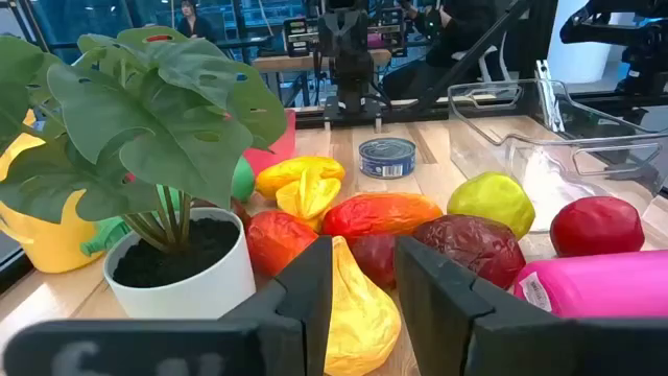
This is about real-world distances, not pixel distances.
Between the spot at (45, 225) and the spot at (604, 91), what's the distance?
99.6 cm.
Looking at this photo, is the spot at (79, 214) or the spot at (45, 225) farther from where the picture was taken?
The spot at (45, 225).
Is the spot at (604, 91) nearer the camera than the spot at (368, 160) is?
No.
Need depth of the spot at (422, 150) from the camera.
57.7 cm.
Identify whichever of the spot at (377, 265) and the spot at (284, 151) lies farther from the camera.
The spot at (284, 151).
